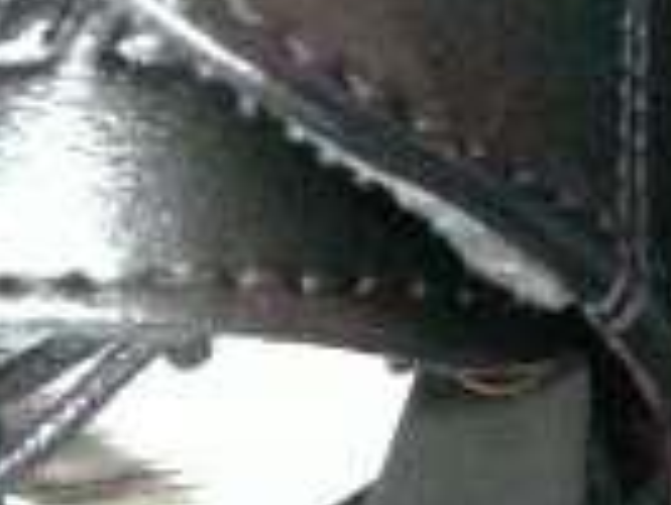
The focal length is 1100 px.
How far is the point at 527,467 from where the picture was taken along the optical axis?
0.068 metres

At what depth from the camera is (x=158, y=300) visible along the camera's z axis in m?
0.062

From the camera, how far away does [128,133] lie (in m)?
0.064

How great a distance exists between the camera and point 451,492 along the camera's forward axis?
6.7cm
